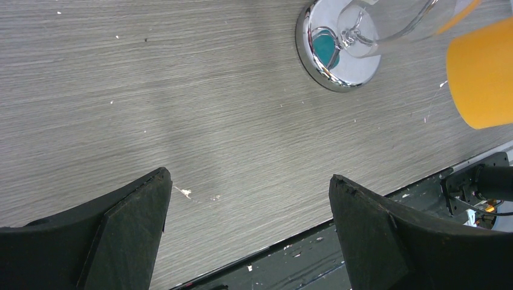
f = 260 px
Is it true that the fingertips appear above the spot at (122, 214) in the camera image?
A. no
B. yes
B
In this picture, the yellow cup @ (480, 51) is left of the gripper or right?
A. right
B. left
A
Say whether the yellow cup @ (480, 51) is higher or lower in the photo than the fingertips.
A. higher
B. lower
A
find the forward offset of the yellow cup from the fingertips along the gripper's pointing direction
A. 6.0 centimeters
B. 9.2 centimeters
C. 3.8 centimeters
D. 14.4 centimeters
B
